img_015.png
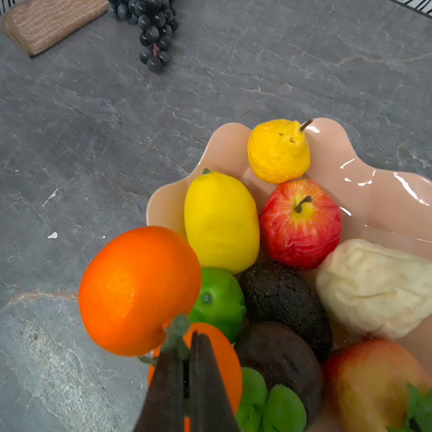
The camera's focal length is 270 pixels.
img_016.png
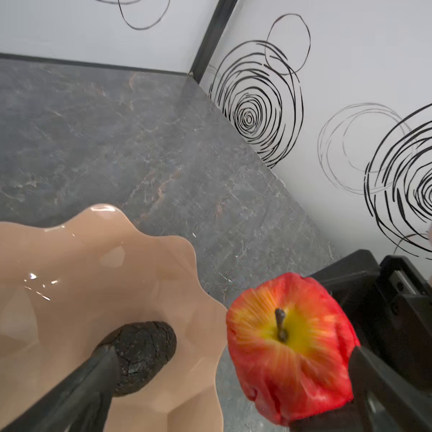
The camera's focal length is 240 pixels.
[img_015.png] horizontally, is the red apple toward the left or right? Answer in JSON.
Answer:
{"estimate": "right"}
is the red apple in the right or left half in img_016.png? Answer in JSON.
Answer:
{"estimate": "right"}
